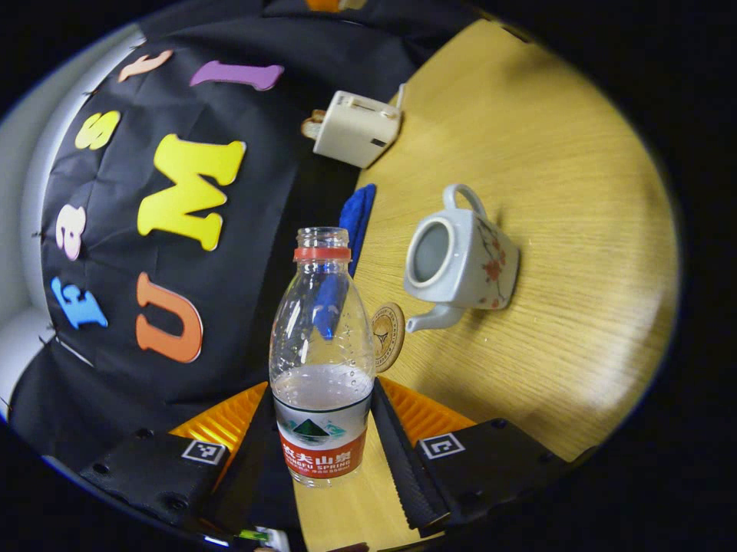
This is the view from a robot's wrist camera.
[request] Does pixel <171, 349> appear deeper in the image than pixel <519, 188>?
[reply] Yes
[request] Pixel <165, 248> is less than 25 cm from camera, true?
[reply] No
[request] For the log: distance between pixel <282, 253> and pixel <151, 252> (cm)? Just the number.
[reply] 42.1
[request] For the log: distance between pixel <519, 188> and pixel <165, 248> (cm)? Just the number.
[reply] 78.2
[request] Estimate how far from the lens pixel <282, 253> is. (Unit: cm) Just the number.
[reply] 59.6
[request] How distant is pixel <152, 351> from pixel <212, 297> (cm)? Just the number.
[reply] 34.9
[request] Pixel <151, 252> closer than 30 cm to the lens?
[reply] No
